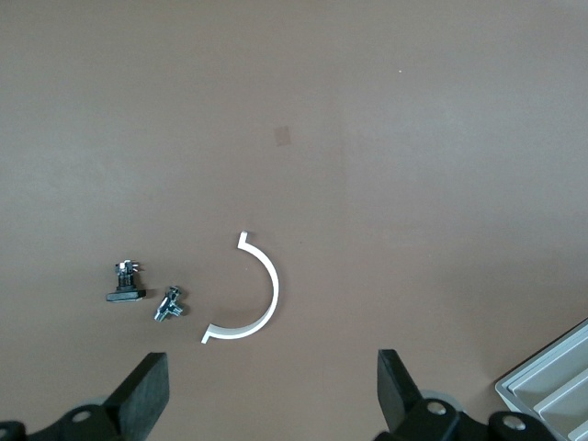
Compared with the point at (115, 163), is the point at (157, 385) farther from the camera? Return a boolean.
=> False
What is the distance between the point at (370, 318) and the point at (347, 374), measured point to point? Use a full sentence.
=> The real-world distance between the point at (370, 318) and the point at (347, 374) is approximately 10.7cm.
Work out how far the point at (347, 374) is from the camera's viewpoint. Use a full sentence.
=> The point at (347, 374) lies at roughly 61.2cm from the camera.
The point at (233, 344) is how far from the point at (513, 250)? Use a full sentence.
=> Between the point at (513, 250) and the point at (233, 344), the distance is 49.9cm.
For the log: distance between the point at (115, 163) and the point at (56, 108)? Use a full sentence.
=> The point at (115, 163) and the point at (56, 108) are 12.1cm apart.
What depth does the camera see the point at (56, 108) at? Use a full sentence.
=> The distance from the camera to the point at (56, 108) is 55.3cm.
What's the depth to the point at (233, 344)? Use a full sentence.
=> From the look of it, the point at (233, 344) is 60.0cm from the camera.
